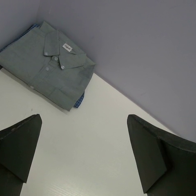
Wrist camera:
Question: Width of the dull grey collared shirt at 46,65 greater than 22 inches? Return a boolean.
Answer: False

